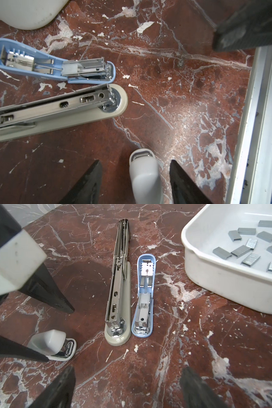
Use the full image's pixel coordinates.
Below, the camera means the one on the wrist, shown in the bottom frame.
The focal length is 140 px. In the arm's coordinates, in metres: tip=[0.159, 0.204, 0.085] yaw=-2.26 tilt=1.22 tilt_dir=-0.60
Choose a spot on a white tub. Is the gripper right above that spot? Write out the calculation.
White tub: at (237, 290)
Going straight down, the gripper lands at: (142, 395)
Error right in the picture ~ 0.123 m
Error up in the picture ~ 0.086 m
Picture right, in the arm's axes = (cos(yaw), sin(yaw)) = (cos(-2.26), sin(-2.26)) = (-0.636, -0.772)
Picture up, in the arm's axes = (-sin(yaw), cos(yaw)) = (0.772, -0.636)
Move = error right * picture right + error up * picture up = 0.123 * (-0.636, -0.772) + 0.086 * (0.772, -0.636) = (-0.012, -0.150) m
Target = tip + move = (0.159, 0.204) + (-0.012, -0.150) = (0.147, 0.054) m
Length of the move = sqrt((-0.012)**2 + (-0.150)**2) = 0.150 m
Lined up (within 0.02 m)? 0.150 >= 0.02, so no
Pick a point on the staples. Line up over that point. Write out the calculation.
Staples: at (266, 236)
Going straight down, the gripper lands at: (142, 395)
Error right in the picture ~ 0.230 m
Error up in the picture ~ 0.200 m
Picture right, in the arm's axes = (cos(yaw), sin(yaw)) = (cos(-2.26), sin(-2.26)) = (-0.636, -0.772)
Picture up, in the arm's axes = (-sin(yaw), cos(yaw)) = (0.772, -0.636)
Move = error right * picture right + error up * picture up = 0.230 * (-0.636, -0.772) + 0.200 * (0.772, -0.636) = (0.008, -0.305) m
Target = tip + move = (0.159, 0.204) + (0.008, -0.305) = (0.167, -0.101) m
Length of the move = sqrt(0.008**2 + (-0.305)**2) = 0.305 m
Lined up before moving (within 0.02 m)? 0.305 >= 0.02, so no
